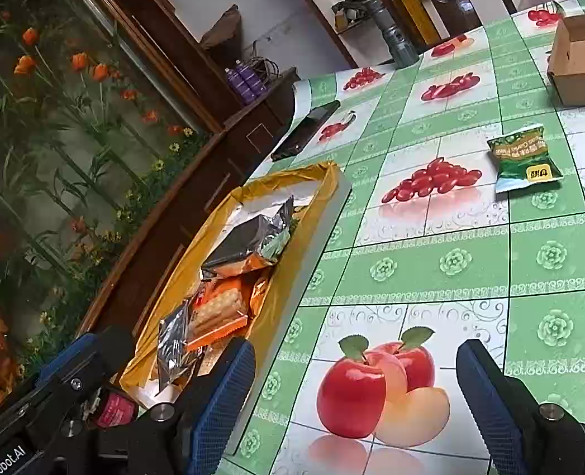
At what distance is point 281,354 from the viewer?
0.262 m

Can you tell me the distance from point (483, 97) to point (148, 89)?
1441 millimetres

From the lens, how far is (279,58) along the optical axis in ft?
5.811

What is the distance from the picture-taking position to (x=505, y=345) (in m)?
0.151

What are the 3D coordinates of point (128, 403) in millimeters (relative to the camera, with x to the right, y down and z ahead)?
(-205, 191, 344)

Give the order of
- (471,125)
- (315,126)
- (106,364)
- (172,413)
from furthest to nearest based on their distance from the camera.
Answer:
1. (315,126)
2. (471,125)
3. (106,364)
4. (172,413)

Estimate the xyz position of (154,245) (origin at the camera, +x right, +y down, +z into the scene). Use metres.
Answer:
(-0.500, 0.024, 1.171)

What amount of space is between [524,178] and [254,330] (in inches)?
9.00

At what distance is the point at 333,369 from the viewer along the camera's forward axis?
8.64 inches

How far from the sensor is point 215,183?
144.1cm

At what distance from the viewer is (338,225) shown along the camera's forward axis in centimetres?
33.6

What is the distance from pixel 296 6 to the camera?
150.7 centimetres

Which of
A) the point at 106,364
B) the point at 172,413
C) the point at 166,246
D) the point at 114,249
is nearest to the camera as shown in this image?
the point at 172,413

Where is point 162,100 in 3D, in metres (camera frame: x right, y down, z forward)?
(-0.612, -0.616, 1.406)

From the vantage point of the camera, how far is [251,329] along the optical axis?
24.6cm

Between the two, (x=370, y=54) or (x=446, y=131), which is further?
(x=370, y=54)

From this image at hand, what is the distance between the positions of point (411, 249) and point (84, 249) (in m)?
1.136

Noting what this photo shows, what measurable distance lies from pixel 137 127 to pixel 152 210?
38.5cm

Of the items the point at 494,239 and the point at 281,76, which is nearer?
the point at 494,239

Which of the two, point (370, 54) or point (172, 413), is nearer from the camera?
point (172, 413)

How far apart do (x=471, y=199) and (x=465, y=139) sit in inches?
3.64

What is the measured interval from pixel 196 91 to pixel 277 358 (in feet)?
5.349

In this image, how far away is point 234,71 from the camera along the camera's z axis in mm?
1536
